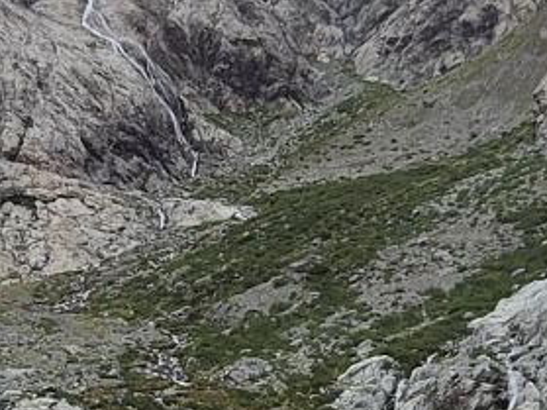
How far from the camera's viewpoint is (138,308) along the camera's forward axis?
68.3 m

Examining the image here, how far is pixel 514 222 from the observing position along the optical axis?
6618cm

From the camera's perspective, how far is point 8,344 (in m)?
60.5

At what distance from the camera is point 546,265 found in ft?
185

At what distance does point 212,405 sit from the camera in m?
46.9

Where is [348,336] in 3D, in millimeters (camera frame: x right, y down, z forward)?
(2644, 4631, 55744)

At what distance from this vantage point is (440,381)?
44.5m

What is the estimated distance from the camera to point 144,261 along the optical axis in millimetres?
77264

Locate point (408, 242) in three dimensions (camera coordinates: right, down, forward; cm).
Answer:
(583, 155, 6737)

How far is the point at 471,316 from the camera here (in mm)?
52484

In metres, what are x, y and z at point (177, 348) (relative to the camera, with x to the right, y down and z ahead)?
(-3.69, 5.43, 59.85)

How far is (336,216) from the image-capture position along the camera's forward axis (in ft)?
254
